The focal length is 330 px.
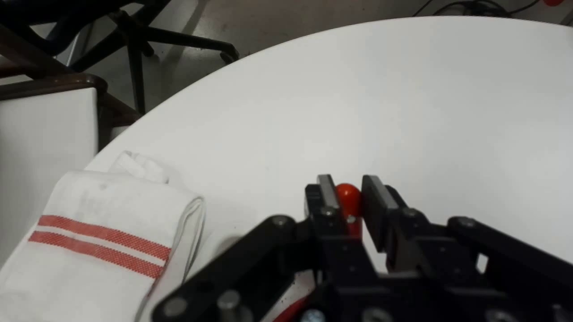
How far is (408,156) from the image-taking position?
30.9 cm

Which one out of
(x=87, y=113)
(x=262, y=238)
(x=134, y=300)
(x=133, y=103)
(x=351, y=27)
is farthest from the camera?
(x=133, y=103)

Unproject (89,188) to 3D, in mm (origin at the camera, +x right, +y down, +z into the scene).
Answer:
(-174, 24, 292)

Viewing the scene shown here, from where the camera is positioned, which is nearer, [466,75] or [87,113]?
[466,75]

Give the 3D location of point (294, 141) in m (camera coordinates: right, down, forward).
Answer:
(0.009, -0.019, 0.328)

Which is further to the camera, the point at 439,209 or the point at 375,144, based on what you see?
the point at 375,144

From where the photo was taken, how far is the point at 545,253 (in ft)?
0.35

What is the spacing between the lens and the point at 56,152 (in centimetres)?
55.7

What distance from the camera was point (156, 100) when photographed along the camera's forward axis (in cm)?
128.7

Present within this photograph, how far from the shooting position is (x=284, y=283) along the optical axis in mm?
122

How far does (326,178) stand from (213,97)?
0.23 m

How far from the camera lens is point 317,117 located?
33.4 cm

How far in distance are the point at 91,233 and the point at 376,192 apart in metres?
0.24

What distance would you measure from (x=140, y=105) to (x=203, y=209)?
3.349 feet

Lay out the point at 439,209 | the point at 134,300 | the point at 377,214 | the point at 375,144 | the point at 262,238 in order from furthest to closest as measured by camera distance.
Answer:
1. the point at 375,144
2. the point at 439,209
3. the point at 134,300
4. the point at 377,214
5. the point at 262,238

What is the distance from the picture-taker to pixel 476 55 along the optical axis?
33.4 centimetres

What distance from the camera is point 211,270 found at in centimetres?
9.5

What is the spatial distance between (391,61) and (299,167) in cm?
15.0

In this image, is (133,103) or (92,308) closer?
(92,308)

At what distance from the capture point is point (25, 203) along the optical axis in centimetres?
54.6

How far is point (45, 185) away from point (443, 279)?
25.13 inches

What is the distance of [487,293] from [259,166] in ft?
0.84

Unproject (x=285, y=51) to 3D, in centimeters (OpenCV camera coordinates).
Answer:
(-0.1, -12.2, 36.5)
